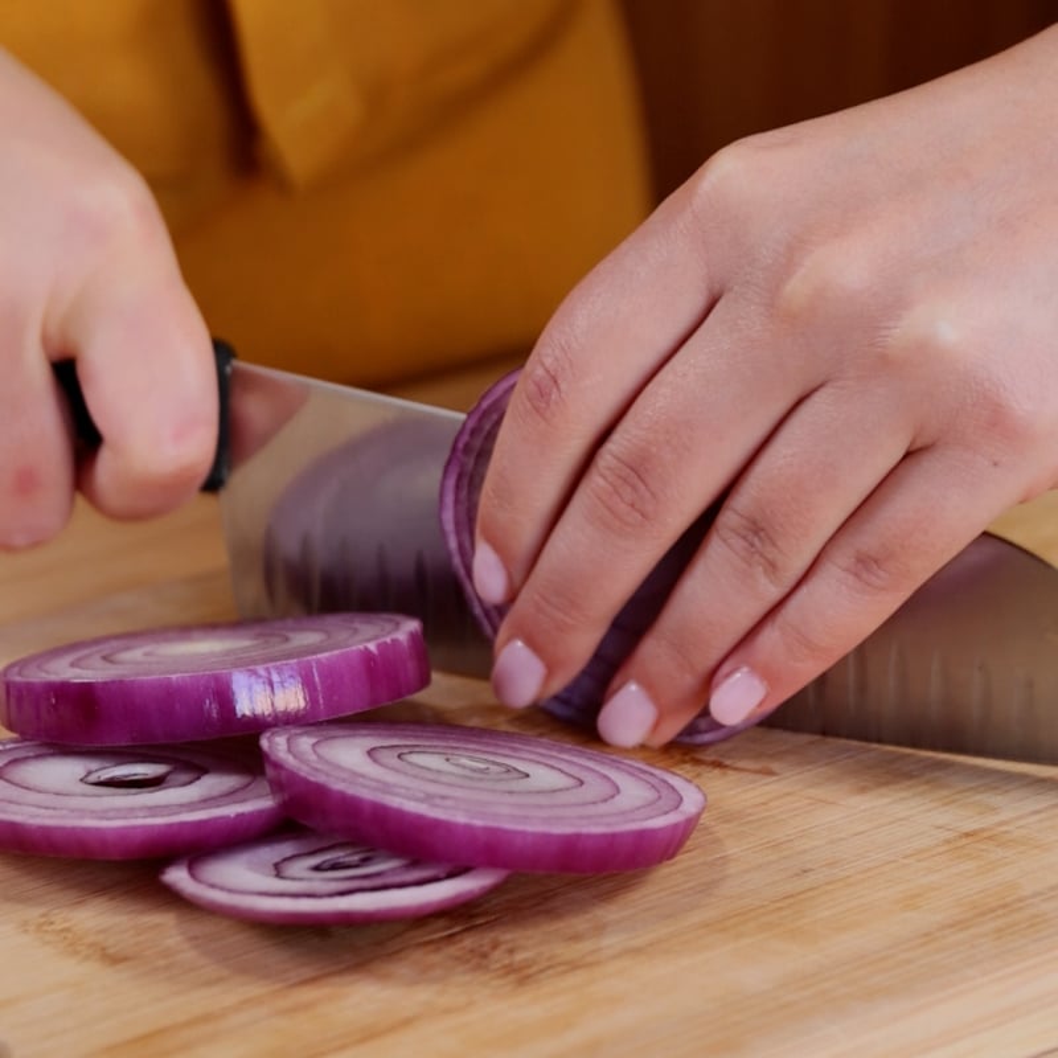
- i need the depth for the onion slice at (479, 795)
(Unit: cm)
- Somewhere near 43.6 centimeters.
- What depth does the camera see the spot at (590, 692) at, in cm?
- Its depth is about 50.9 centimeters.
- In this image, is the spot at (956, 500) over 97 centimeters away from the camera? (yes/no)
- no
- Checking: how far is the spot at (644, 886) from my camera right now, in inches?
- 17.6 inches from the camera.
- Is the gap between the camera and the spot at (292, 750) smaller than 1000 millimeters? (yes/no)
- yes
